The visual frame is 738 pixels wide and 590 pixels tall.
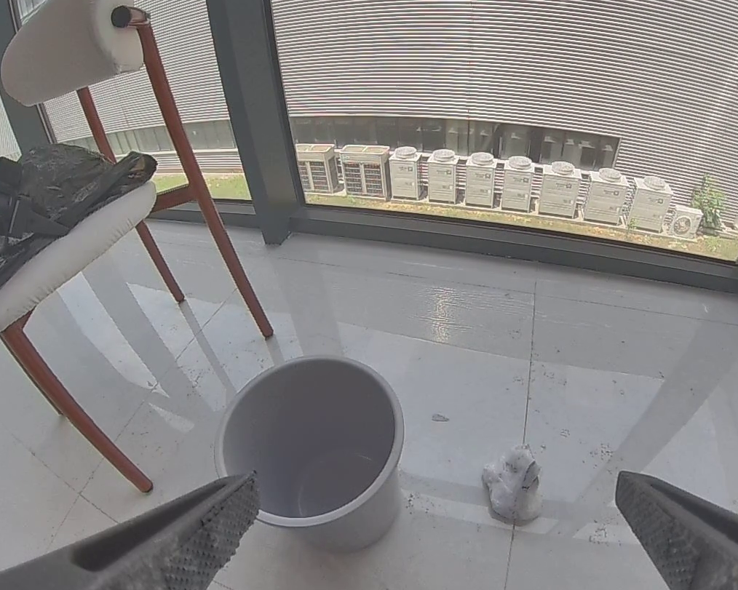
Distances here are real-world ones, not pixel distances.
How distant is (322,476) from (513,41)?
0.981 meters

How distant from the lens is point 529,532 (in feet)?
1.602

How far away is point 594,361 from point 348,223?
750mm

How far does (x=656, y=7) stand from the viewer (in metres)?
0.535

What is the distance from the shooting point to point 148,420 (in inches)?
28.14

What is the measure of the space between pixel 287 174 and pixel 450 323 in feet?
2.181

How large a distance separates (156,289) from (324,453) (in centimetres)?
74.9

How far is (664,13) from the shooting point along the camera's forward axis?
0.534 m

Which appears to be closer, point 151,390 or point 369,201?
point 151,390

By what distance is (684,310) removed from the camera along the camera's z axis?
0.757m

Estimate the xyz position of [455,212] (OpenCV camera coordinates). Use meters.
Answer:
(0.244, -0.238, 1.049)

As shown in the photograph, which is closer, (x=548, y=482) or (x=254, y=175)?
(x=548, y=482)

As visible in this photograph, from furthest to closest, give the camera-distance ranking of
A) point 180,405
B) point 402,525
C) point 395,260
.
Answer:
point 395,260, point 180,405, point 402,525

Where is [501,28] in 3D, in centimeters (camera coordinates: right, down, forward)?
(28.0, -61.8, 71.8)

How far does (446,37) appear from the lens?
790mm

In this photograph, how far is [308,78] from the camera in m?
1.008

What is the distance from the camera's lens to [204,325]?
3.014 feet

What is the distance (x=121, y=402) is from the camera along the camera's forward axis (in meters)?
0.763

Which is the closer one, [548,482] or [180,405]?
[548,482]

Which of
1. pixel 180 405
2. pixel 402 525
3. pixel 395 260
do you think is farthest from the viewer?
pixel 395 260

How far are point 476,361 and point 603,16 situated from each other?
81.8cm

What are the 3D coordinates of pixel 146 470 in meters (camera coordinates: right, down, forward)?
(-0.423, 0.318, 0.629)

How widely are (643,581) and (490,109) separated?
1.017m
